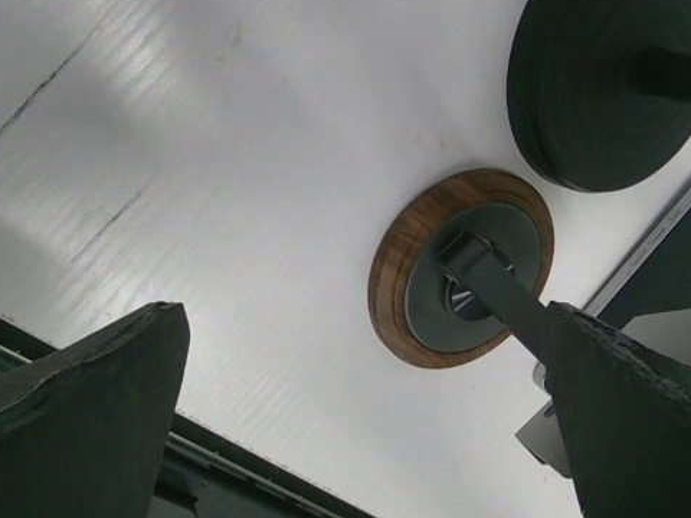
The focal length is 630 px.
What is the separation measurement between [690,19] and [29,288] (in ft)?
0.893

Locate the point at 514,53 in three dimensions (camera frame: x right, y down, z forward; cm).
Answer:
(6.6, -8.0, 23.7)

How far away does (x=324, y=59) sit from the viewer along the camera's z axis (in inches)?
8.21

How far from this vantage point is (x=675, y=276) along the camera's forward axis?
33.2cm

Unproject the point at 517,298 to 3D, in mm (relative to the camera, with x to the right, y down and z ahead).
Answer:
(66, 15, 237)

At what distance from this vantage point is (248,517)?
0.281 m

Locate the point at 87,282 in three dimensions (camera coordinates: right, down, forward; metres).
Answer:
(-0.084, 0.008, 0.207)

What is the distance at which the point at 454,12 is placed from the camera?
0.221m

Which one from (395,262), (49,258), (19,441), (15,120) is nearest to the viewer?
(19,441)

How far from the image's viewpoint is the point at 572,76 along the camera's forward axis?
0.790 ft

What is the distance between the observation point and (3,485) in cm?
7.8

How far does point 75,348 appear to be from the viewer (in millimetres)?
110

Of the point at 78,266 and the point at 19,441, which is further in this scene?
the point at 78,266

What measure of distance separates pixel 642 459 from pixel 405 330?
6.71 inches

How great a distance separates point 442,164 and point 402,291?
0.175ft

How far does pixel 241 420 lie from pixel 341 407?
0.046 meters

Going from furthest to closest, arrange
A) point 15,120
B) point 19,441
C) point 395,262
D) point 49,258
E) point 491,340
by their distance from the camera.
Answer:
1. point 491,340
2. point 395,262
3. point 49,258
4. point 15,120
5. point 19,441

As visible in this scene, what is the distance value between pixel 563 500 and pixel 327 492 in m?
0.180

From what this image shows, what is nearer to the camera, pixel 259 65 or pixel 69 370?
pixel 69 370

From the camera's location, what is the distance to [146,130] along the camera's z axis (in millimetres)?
194

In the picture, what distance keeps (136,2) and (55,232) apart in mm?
74

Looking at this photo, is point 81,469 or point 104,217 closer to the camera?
point 81,469

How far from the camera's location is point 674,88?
0.235m
